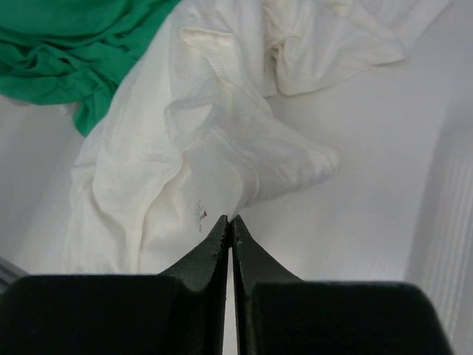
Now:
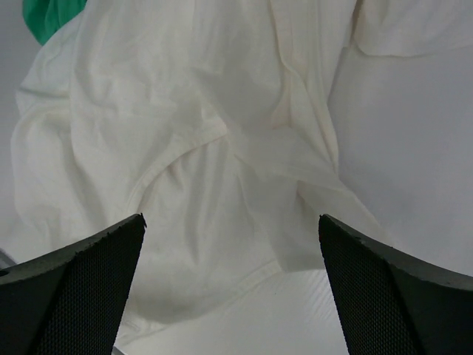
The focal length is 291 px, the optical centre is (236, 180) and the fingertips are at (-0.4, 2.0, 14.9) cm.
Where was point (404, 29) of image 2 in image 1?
[303, 76]
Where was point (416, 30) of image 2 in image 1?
[311, 75]
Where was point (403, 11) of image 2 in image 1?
[298, 67]
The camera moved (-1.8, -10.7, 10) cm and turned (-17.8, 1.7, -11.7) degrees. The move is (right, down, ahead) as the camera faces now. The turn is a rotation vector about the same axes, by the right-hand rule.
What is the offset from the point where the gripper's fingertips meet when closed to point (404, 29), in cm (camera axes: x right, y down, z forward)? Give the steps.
Match in image 1: (303, 76)
Lens distortion: small
Corrected for the turn = (303, 76) rotated by (17.8, -1.7, 11.7) degrees = (338, -22)
Disparity in x = 338 - 404 = -66 px
Pixels from centre = 338 - 236 = 102 px
Depth = (focal length * move right - pixels from centre * move ahead) / disparity = (291 * (-1.8) - 102 * 10) / (-66) = (-523.8 - 1020) / (-66) = -1543.8 / (-66) = 23.4 cm
Right of the camera ≈ 13.8 cm
Down from the camera ≈ -12.3 cm
From the fingertips = (right, down, depth) - fingertips = (13.8, -12.3, 23.4) - (-0.4, 2.0, 14.9) = (14.2, -14.3, 8.5) cm
Between the fingers? no
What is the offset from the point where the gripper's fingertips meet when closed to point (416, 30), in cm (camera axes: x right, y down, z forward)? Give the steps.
Match in image 1: (311, 75)
Lens distortion: small
Corrected for the turn = (311, 75) rotated by (17.8, -1.7, 11.7) degrees = (347, -21)
Disparity in x = 347 - 416 = -69 px
Pixels from centre = 347 - 236 = 111 px
Depth = (focal length * move right - pixels from centre * move ahead) / disparity = (291 * (-1.8) - 111 * 10) / (-69) = (-523.8 - 1110) / (-69) = -1633.8 / (-69) = 23.7 cm
Right of the camera ≈ 15.0 cm
Down from the camera ≈ -12.4 cm
From the fingertips = (right, down, depth) - fingertips = (15.0, -12.4, 23.7) - (-0.4, 2.0, 14.9) = (15.4, -14.4, 8.8) cm
Between the fingers? no
